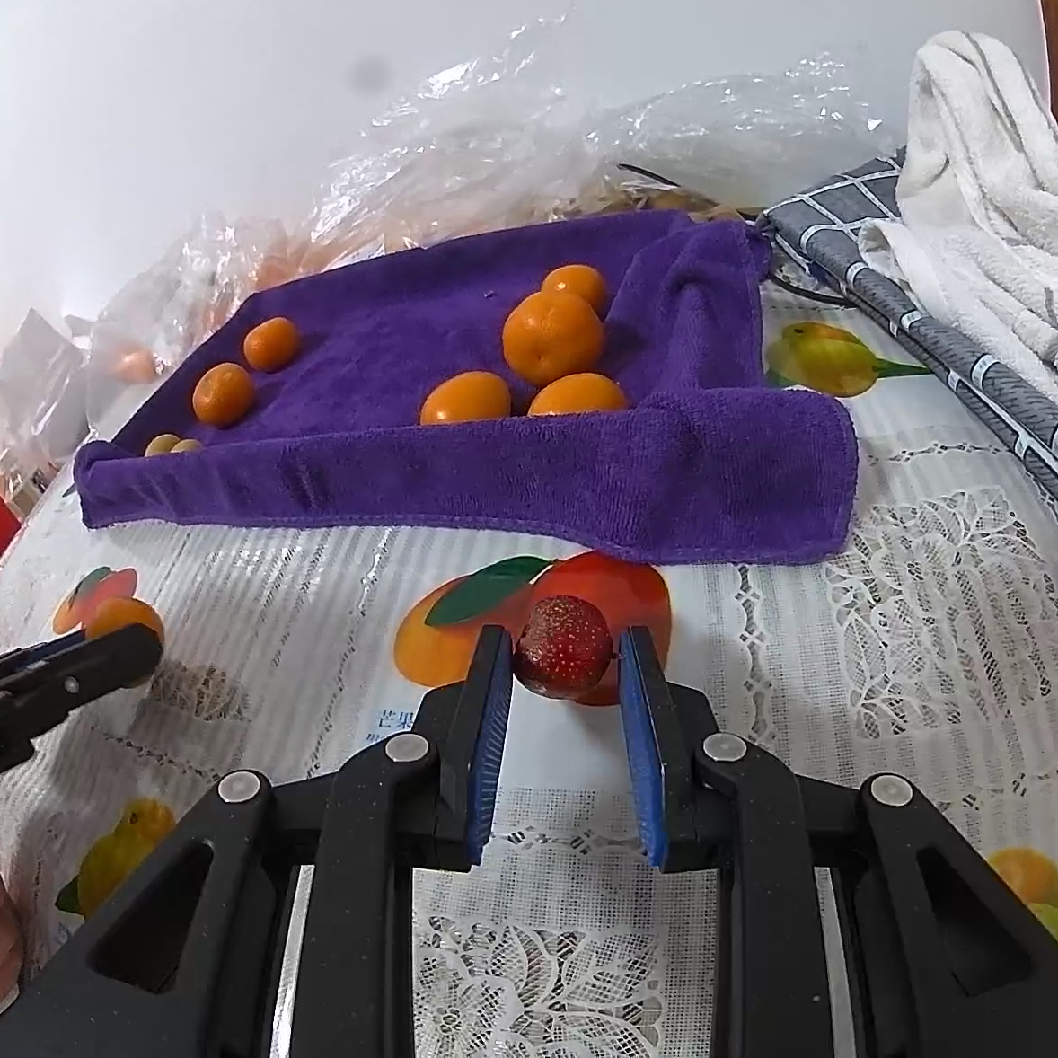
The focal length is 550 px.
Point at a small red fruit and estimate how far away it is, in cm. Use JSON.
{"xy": [566, 646], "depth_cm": 11.6}
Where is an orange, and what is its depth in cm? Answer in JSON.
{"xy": [551, 334], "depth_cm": 21.2}
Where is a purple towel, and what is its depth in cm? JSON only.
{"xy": [721, 463], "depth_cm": 15.1}
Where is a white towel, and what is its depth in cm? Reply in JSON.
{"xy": [981, 233], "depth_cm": 16.5}
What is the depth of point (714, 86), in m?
0.246
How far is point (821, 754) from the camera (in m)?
0.113
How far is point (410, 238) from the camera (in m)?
0.354
